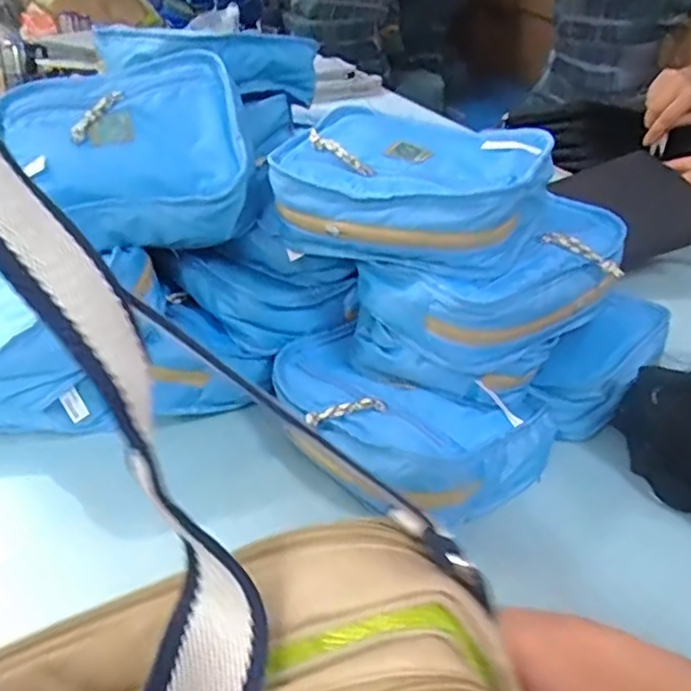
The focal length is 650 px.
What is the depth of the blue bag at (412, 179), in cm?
56.5
